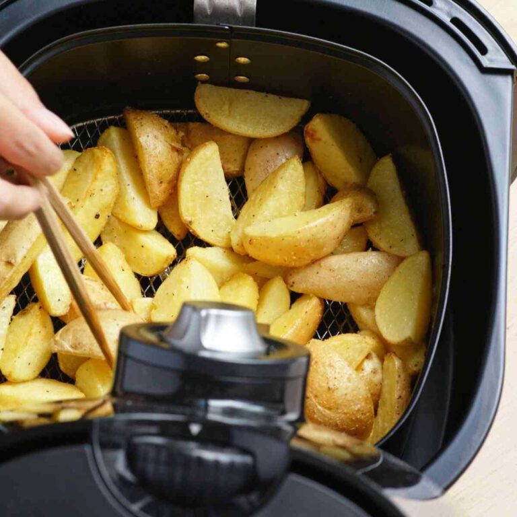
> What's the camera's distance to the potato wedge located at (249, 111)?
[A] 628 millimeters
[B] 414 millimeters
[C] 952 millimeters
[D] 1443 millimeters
[A]
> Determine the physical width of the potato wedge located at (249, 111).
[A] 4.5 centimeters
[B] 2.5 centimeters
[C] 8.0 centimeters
[B]
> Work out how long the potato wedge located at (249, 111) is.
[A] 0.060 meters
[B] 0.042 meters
[A]
